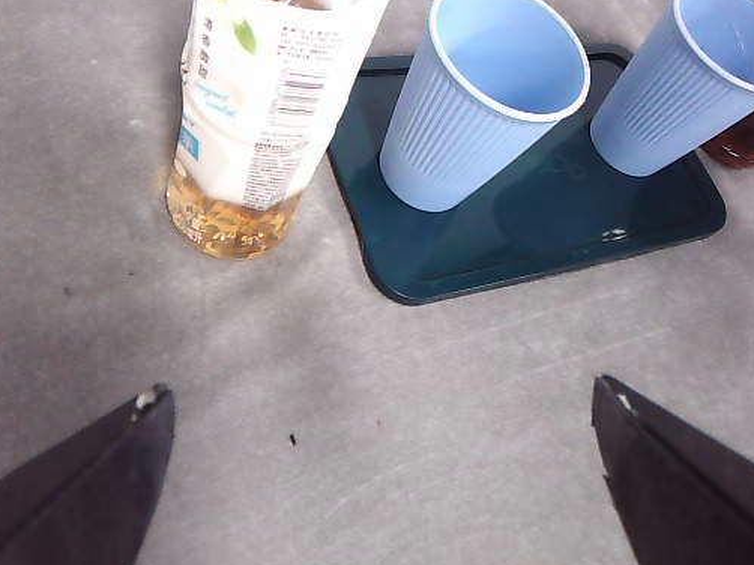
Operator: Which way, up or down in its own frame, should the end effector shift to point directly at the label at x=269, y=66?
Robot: It's up.
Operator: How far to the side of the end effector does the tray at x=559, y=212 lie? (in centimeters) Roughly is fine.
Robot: Should be 10 cm to the right.
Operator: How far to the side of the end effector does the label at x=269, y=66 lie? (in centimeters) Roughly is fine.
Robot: Should be 4 cm to the left.
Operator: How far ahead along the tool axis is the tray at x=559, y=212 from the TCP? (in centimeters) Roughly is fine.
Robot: Something like 29 cm.
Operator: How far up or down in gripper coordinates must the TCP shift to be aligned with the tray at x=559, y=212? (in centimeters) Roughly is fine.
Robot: The gripper should go 6 cm down.
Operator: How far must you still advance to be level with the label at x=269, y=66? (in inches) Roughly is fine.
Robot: Around 5 in forward.
